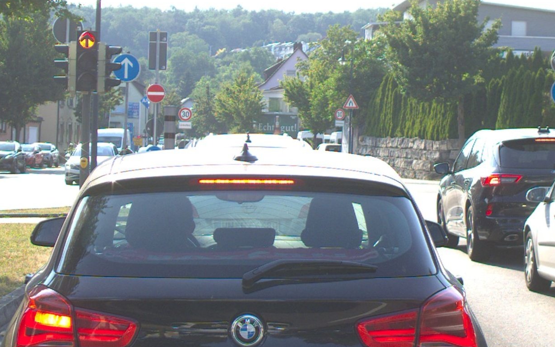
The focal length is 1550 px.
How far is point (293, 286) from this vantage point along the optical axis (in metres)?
4.91

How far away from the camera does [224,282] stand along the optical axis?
5038mm

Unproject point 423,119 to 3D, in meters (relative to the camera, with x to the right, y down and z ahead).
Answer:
(6.88, -2.52, 73.20)

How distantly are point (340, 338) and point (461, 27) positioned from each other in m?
56.7

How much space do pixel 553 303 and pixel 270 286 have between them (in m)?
9.89

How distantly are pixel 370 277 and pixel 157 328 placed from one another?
2.61ft

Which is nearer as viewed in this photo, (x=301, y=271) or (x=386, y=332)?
(x=386, y=332)

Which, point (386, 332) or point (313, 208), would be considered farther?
point (313, 208)

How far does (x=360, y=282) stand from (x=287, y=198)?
416 millimetres

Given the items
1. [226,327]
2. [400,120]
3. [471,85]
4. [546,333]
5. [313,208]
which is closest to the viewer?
[226,327]

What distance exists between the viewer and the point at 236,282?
503cm

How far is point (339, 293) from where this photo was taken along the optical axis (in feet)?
16.4

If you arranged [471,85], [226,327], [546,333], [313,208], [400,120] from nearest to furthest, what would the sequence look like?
[226,327] < [313,208] < [546,333] < [471,85] < [400,120]

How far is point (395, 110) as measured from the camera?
262 feet

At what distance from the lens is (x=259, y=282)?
499 centimetres

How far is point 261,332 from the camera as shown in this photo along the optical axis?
4760 mm

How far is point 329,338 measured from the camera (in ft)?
16.0

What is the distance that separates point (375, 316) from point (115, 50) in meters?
24.3

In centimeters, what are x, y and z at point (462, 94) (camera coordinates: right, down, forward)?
(735, -309, 6155)

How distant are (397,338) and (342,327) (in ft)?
0.66

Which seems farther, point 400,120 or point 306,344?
point 400,120

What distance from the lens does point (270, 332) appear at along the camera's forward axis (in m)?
4.90

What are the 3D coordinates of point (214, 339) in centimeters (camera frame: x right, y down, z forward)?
(-20, 52, 490)
